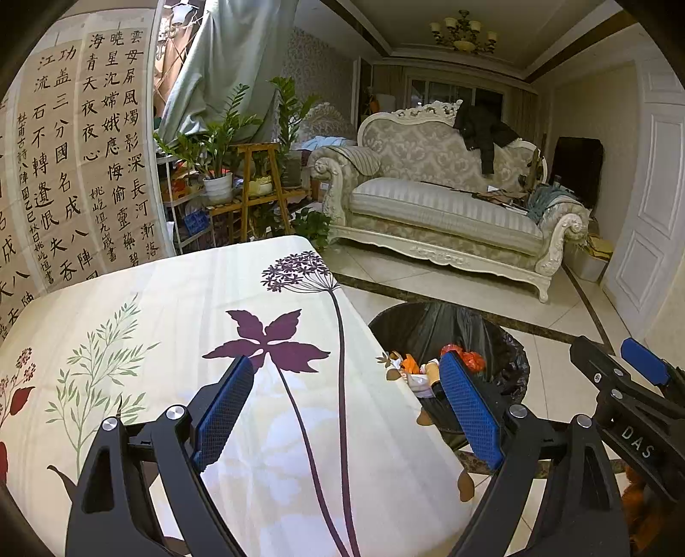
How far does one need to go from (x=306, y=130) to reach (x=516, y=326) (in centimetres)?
296.2

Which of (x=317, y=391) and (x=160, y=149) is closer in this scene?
(x=317, y=391)

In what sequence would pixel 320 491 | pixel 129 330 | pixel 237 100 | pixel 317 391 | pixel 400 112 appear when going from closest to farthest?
pixel 320 491 → pixel 317 391 → pixel 129 330 → pixel 237 100 → pixel 400 112

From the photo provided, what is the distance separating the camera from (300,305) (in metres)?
0.33

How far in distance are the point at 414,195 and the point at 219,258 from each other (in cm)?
132.5

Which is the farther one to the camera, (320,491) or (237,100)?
(237,100)

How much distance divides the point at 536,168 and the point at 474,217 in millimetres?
853

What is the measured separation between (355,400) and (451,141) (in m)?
2.12

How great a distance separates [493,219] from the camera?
4.340 feet

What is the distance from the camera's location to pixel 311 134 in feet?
9.20

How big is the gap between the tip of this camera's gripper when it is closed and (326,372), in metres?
0.13

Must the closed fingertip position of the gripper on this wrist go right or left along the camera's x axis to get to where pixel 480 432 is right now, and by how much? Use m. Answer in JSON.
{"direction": "right", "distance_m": 0.045}

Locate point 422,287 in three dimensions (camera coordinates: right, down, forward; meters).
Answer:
(0.451, -0.004, 1.500)

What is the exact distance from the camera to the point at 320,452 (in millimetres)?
180

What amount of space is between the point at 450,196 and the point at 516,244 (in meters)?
0.51

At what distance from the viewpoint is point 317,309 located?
329 millimetres

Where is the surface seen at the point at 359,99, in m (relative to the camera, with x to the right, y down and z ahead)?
(0.265, -3.568, 4.051)

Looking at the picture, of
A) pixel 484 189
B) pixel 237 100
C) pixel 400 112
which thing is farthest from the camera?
pixel 400 112

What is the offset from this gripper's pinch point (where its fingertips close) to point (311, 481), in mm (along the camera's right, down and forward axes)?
(-26, 112, 28)

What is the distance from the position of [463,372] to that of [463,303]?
1.44m

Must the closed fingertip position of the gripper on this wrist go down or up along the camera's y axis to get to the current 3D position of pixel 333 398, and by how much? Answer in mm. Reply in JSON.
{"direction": "down", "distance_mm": 66}

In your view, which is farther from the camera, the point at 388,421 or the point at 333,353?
the point at 333,353

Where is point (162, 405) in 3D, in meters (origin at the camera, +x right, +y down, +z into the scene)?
(-0.179, 0.115, 0.192)

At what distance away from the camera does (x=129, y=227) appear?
76.7 centimetres

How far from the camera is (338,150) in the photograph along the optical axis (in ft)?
4.93

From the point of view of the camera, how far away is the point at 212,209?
109.8 centimetres

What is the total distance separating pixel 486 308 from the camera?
1.35 m
